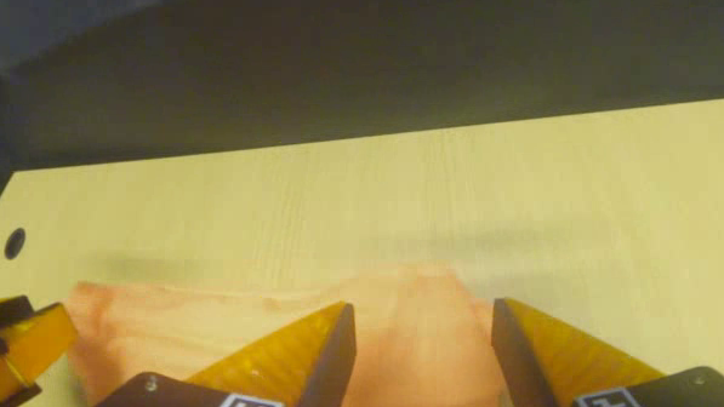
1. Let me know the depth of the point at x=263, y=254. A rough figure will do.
0.29 m
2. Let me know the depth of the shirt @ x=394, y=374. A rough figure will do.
0.21 m
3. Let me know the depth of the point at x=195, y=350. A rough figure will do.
0.24 m
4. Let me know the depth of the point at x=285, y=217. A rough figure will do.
0.31 m
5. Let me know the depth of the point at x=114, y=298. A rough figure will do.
0.28 m
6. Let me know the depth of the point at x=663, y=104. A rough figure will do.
0.29 m
